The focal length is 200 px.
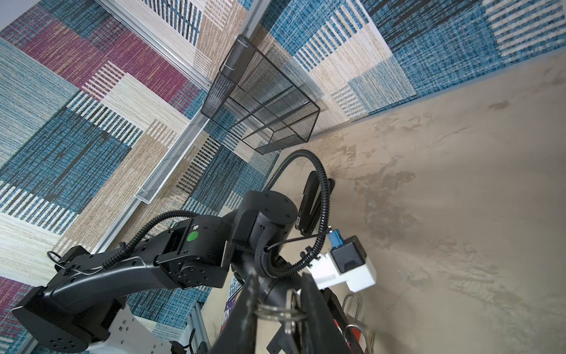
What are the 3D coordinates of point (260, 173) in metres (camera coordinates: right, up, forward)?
(-0.095, 0.006, 0.987)

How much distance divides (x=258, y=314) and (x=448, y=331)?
287 millimetres

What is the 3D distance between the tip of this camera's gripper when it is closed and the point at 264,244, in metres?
0.14

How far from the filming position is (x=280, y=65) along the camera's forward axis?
614 millimetres

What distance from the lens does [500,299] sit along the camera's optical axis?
0.21 m

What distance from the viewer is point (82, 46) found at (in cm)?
67.8

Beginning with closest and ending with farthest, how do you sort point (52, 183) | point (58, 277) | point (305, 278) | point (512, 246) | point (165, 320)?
point (305, 278)
point (512, 246)
point (58, 277)
point (52, 183)
point (165, 320)

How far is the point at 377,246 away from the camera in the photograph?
0.35 meters

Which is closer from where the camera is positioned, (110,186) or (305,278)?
(305,278)

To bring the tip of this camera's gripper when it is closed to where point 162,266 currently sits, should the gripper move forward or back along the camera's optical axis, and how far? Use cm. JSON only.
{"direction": "forward", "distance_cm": 14.5}

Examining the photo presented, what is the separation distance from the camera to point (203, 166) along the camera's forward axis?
2.817 ft

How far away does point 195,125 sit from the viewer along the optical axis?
0.79m

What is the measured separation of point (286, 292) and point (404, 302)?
288mm

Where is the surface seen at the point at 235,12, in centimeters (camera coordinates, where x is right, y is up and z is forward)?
(-11.8, 40.0, 52.6)

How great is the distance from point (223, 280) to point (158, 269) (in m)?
0.08

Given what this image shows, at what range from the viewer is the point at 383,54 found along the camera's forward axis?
44.6 cm

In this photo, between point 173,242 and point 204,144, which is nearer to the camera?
point 173,242

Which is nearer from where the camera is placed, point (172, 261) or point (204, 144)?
point (172, 261)

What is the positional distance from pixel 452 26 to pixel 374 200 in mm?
321

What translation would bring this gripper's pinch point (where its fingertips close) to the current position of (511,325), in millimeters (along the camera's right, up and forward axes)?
(233, -91, 104)

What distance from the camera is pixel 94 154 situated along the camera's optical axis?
681mm

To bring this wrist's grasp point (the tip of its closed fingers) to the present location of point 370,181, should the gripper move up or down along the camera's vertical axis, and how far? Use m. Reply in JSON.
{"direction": "up", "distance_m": 0.036}

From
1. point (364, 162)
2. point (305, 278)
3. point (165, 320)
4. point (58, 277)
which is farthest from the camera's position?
point (165, 320)

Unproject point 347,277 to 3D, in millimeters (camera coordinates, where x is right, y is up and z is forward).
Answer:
(74, -105, 216)

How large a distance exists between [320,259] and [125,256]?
0.835 ft

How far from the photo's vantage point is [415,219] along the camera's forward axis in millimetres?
322

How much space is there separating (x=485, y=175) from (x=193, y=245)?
15.96 inches
